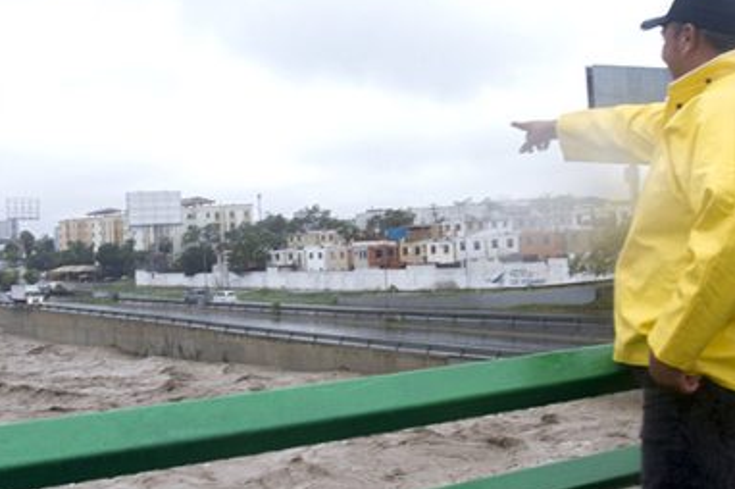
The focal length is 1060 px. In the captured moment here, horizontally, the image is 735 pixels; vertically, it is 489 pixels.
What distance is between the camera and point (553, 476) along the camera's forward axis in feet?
8.01

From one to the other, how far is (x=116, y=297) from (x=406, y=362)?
1147 cm

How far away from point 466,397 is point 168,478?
17.3 metres

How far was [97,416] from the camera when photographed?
1746 mm

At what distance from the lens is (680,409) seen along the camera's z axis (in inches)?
80.5

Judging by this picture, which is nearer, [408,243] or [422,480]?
[422,480]

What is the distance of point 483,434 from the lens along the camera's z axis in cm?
2355

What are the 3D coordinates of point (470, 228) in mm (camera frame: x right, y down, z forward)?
(3099, -493, 32225)

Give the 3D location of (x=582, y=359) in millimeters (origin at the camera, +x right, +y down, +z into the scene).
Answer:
(466, 249, 2333)

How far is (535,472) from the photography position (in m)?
2.43

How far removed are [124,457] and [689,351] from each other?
0.97 meters

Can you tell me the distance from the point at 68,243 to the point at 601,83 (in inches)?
1138

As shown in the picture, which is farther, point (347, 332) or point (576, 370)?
point (347, 332)

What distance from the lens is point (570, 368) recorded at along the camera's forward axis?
229 centimetres

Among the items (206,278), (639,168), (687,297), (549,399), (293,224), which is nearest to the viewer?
(687,297)

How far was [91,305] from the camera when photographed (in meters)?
45.4

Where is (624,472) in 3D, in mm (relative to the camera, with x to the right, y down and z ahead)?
(596, 530, 2498)

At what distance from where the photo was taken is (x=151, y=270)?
86.9ft

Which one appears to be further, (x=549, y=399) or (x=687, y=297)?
(x=549, y=399)

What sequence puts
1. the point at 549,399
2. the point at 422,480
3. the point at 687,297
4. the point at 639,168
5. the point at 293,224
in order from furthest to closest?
the point at 293,224
the point at 422,480
the point at 639,168
the point at 549,399
the point at 687,297

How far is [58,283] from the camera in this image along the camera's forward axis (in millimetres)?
36953

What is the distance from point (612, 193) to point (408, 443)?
19400mm

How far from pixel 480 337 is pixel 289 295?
961 centimetres
